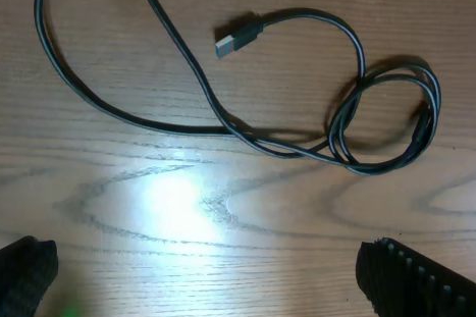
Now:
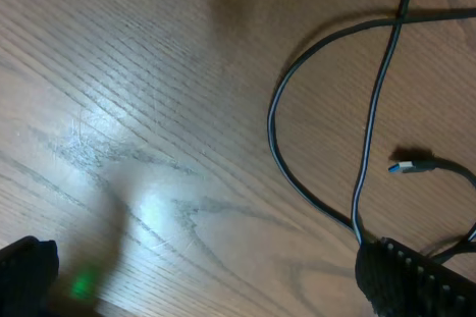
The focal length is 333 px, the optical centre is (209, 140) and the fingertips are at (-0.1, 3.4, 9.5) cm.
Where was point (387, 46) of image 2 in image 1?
out of view
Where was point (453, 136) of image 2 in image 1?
out of view
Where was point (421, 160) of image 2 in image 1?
[240, 28]
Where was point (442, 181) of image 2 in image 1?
[287, 35]
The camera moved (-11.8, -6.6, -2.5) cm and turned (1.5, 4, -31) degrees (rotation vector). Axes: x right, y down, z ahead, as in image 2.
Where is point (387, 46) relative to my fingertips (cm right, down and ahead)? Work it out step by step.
Match in image 1: out of view, so can't triangulate
Estimated depth ≈ 22.1 cm
Right of the camera ≈ 12.0 cm
Down from the camera ≈ -6.3 cm
Offset = (right, down, depth) − fingertips = (12.0, -6.3, 22.1) − (-0.1, 3.4, 9.5) = (12.1, -9.7, 12.6) cm
Would the fingertips close on that exact spot? no
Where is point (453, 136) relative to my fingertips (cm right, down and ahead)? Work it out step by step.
Match in image 1: out of view, so can't triangulate
Estimated depth ≈ 24.6 cm
Right of the camera ≈ 18.3 cm
Down from the camera ≈ -0.3 cm
Offset = (right, down, depth) − fingertips = (18.3, -0.3, 24.6) − (-0.1, 3.4, 9.5) = (18.4, -3.7, 15.1) cm
Would the fingertips close on that exact spot? no
